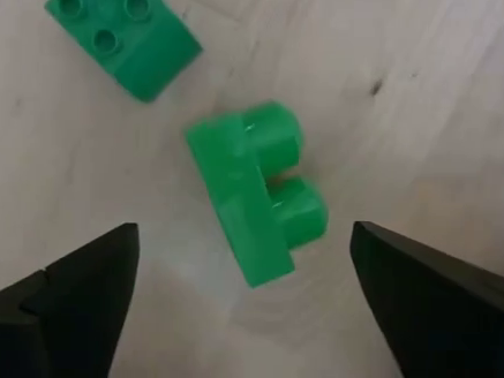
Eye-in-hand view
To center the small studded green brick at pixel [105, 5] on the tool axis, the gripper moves 4.6 centimeters left and 6.5 centimeters up.
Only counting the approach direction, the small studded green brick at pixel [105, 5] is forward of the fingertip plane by 4.5 centimeters.
